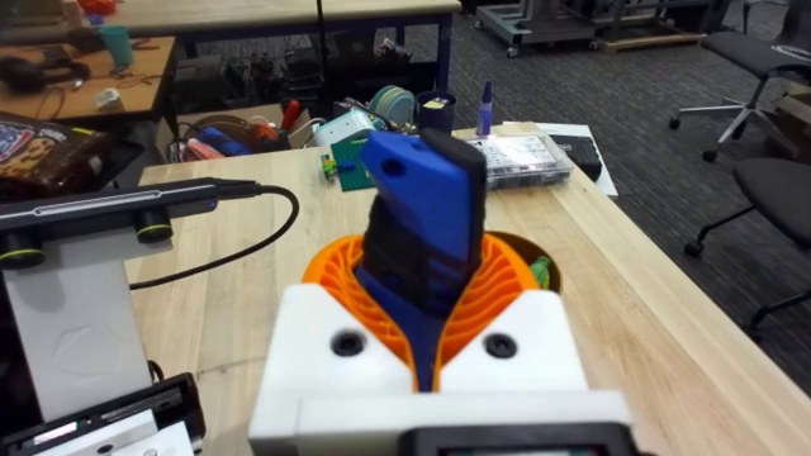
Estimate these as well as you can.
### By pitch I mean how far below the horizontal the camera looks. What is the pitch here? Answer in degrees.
39 deg

